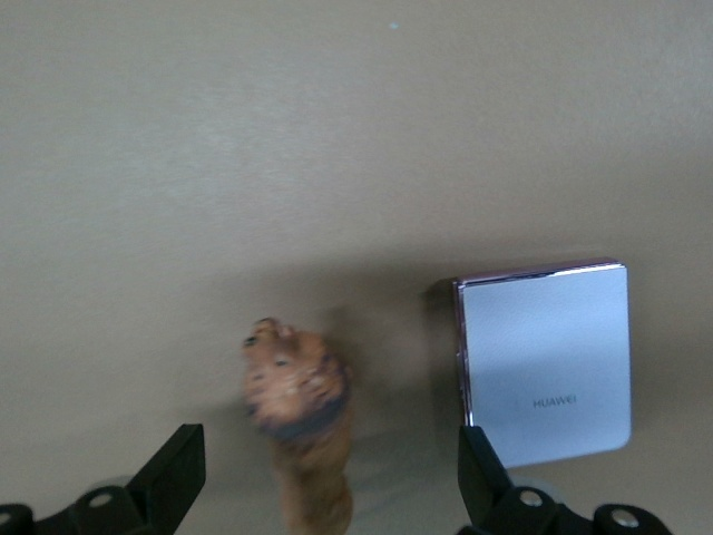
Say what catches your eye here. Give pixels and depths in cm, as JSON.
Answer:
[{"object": "pale lavender phone", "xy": [546, 362], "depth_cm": 18.7}, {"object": "lion statue", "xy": [299, 414], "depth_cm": 13.0}]

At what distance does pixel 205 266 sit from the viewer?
7.40 inches

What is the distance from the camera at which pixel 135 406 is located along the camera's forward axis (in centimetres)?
19.6

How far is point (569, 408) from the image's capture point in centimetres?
19.0

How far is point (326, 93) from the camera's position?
18.0cm

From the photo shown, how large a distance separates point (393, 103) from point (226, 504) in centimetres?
20.0

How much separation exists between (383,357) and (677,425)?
149 mm

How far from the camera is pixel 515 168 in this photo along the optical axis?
0.615ft

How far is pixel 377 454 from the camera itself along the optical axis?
0.669 ft

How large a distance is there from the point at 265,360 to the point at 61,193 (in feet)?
0.406

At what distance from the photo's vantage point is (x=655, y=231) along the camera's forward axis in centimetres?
19.4

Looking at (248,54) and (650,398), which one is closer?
(248,54)

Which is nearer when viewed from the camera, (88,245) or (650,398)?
(88,245)

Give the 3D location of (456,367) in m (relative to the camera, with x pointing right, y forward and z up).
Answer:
(0.044, 0.200, -0.044)

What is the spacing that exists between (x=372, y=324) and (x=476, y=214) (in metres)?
0.067

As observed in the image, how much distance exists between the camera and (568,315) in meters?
0.184

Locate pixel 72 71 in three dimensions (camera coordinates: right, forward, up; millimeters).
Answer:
(-117, 174, 81)
